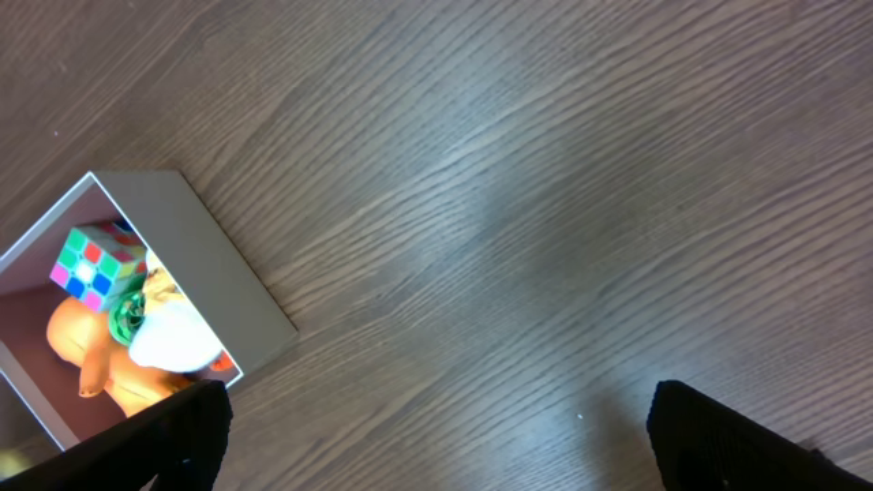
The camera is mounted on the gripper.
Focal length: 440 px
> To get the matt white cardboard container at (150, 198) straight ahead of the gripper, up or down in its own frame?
Down
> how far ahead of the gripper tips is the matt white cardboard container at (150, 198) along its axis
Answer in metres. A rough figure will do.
Approximately 0.27 m
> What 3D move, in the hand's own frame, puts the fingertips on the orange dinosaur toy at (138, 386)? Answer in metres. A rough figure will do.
0.26 m left / 0.21 m down / 0.23 m forward
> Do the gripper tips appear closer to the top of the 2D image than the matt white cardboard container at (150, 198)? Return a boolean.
False
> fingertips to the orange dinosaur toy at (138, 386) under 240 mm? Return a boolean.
False
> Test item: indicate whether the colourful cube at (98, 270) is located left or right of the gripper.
Left
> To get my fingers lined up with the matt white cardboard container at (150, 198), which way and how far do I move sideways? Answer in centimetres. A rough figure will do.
23 cm left
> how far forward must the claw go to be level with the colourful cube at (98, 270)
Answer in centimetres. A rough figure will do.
Approximately 26 cm
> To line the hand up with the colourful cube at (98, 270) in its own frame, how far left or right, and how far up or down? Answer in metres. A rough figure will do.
0.29 m left / 0.11 m down
